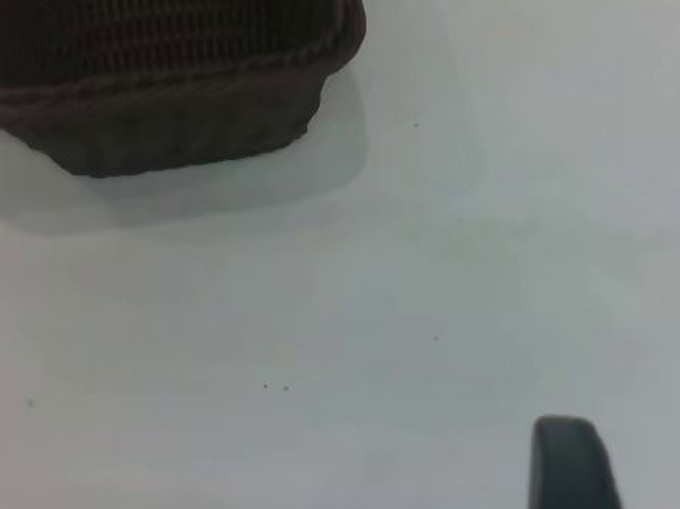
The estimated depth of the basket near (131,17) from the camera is 54.6 centimetres.
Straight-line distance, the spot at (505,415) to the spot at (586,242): 11.2 centimetres.
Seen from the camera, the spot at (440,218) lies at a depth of 50.7 centimetres.
